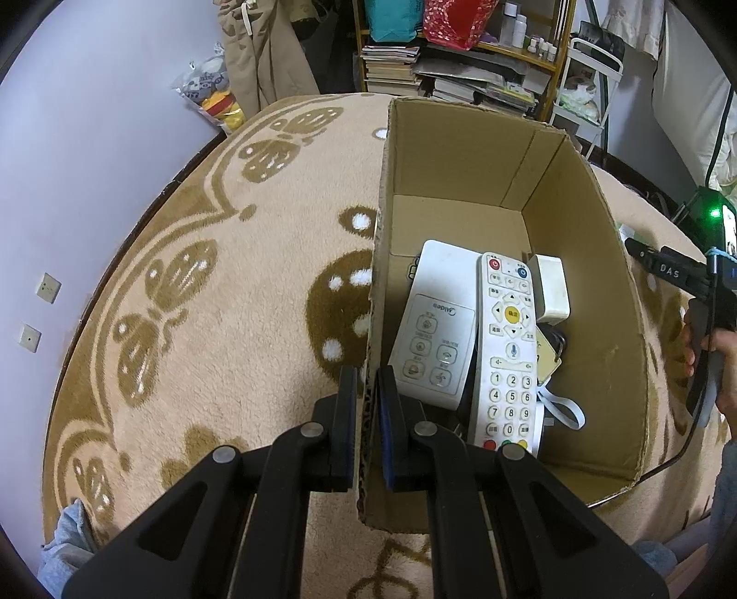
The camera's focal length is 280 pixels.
> Locate the small white block and estimate the distance from the camera (centimetres).
[548, 288], 17.3 cm
> Find the open cardboard box and give the pixel.
[593, 294]
> Compute the depth of the beige patterned blanket at [221, 285] in camera coordinates. I need it in centimetres.
24.1 cm
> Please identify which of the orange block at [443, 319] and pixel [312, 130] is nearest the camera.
Not found
